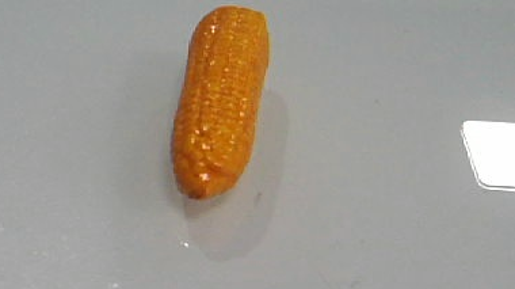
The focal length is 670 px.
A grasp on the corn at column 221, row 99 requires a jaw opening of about 39 millimeters.
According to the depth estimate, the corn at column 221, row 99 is 312 millimeters from the camera.
